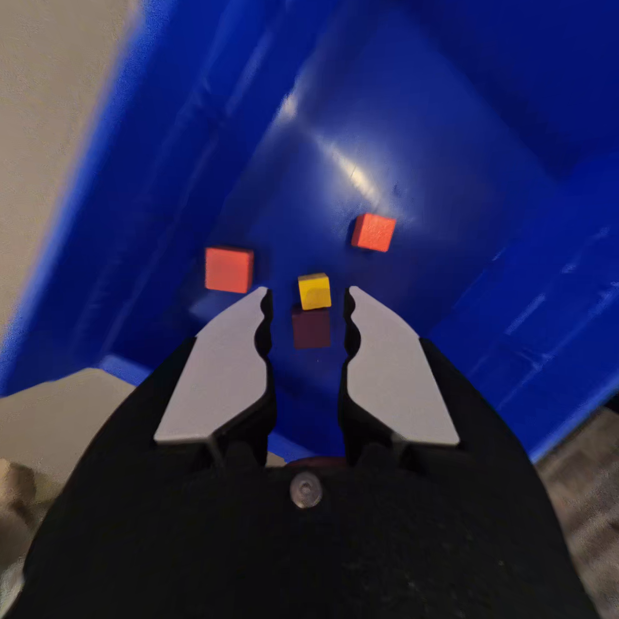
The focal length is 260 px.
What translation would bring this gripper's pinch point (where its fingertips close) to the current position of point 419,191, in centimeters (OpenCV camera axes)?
(7.7, -7.2, 3.7)

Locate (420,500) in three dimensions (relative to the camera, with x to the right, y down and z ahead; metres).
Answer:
(0.021, 0.035, 0.048)

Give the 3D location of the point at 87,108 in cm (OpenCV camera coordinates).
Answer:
(-13.2, -12.0, 15.5)

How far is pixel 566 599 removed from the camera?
0.133 feet

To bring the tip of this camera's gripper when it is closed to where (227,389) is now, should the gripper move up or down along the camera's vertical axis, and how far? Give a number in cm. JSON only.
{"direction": "down", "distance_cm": 3.2}

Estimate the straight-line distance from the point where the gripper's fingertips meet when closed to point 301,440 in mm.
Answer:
110

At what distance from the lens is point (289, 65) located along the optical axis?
0.14 m

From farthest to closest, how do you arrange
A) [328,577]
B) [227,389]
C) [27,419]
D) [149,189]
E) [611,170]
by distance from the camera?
1. [27,419]
2. [611,170]
3. [149,189]
4. [227,389]
5. [328,577]

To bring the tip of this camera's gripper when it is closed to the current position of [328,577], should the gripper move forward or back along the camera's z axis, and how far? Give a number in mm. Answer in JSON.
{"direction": "back", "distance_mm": 104}

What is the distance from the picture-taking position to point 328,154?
0.557 feet

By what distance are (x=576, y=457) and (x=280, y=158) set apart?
188.2cm

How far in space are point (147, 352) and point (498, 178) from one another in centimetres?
26.6

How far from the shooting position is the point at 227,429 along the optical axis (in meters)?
0.06

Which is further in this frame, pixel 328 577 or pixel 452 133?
pixel 452 133

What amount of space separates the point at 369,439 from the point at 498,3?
0.714 feet

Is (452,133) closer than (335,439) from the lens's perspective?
Yes

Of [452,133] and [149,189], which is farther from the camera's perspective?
[452,133]

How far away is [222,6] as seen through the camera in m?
0.08

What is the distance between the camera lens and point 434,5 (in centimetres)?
15.0

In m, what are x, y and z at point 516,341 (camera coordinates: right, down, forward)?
(0.123, 0.019, 0.154)

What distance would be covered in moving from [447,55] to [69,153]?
0.786 feet

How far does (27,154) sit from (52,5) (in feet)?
0.26

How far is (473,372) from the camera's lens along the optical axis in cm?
16.6

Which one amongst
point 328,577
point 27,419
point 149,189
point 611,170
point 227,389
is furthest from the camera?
point 27,419

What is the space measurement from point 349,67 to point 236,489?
213 mm

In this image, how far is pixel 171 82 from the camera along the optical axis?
0.08 m

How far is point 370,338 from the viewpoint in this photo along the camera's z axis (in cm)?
9.3
